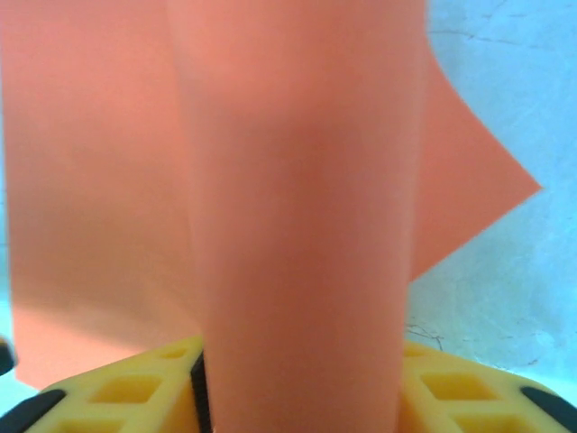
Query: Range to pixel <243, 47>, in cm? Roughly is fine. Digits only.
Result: 5
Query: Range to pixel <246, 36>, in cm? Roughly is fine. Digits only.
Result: 5
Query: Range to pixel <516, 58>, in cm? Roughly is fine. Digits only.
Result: 7
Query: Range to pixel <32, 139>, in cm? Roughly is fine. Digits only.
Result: 10
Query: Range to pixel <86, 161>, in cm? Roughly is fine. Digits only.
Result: 10
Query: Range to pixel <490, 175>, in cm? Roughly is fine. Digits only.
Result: 8
